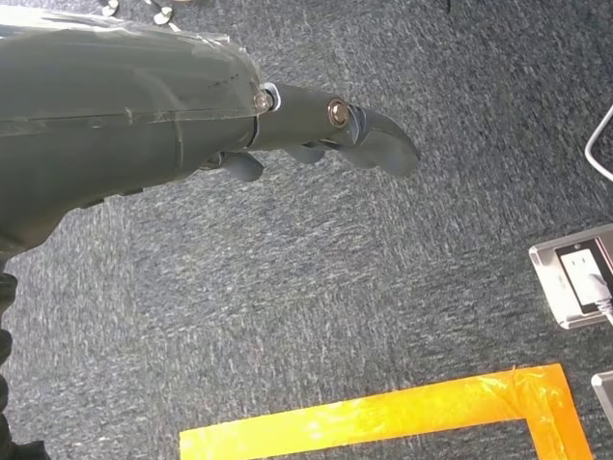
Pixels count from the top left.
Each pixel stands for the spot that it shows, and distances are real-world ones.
Tell me how far it is between the spot at pixel (x=365, y=177) and the spot at pixel (x=371, y=309). A rough figure will do.
That's roughly 204 mm.
Which object, the spot at pixel (x=601, y=335) or the spot at pixel (x=370, y=178), has more distance to the camera?
I think the spot at pixel (x=370, y=178).
Going by depth from the camera, is the spot at pixel (x=110, y=369) the nearer one relative to the spot at pixel (x=358, y=292)? Return a boolean.
False
distance camera the spot at pixel (x=458, y=63)
A rough figure will do.
643 mm.
Estimate the camera's range to the spot at pixel (x=371, y=309). A rough figure will do.
Somewhere near 608 mm.
Quick one: depth of the spot at pixel (x=365, y=177)? A rough figure will do.
656 mm from the camera.
What distance separates the spot at pixel (x=370, y=178) from the spot at pixel (x=601, y=335)? A rough figure will do.
roughly 363 mm
Now find how far the spot at pixel (x=110, y=369) is from the spot at pixel (x=458, y=63). A rough figure will do.
It's about 790 mm.
